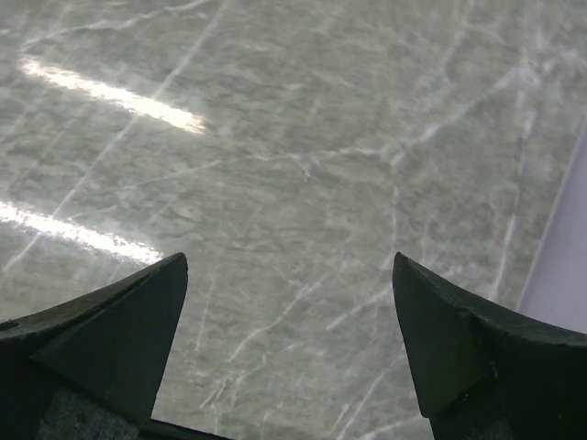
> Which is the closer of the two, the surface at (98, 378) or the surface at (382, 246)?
The surface at (98, 378).
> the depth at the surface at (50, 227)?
Approximately 333mm.
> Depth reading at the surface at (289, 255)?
Approximately 356mm.
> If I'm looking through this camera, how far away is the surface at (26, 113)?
Approximately 324mm.
